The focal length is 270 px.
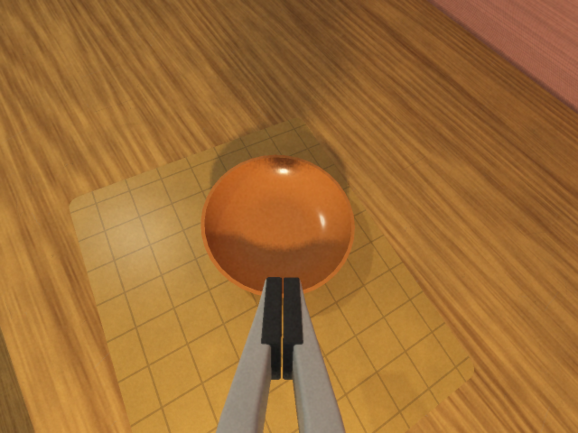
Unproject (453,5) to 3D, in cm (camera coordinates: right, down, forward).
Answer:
(29.5, -37.7, 47.4)

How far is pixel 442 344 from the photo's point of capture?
22.9 cm

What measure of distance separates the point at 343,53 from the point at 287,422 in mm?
423

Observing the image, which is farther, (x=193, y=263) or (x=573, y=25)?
(x=573, y=25)

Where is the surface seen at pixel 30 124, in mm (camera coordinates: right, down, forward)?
(-272, -97, 278)

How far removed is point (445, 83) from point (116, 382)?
489mm

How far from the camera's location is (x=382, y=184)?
11.35 inches

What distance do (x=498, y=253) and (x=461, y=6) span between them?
0.461 m

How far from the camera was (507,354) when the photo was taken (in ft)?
0.755

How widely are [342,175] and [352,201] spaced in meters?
0.033

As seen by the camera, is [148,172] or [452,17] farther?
[452,17]

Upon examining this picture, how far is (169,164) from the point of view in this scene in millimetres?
274

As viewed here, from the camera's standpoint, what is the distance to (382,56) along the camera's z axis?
373mm

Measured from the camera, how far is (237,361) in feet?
0.688

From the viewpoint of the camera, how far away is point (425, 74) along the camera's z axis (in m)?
0.366

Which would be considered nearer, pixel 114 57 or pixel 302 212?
pixel 302 212

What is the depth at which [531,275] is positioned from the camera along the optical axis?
0.859 feet
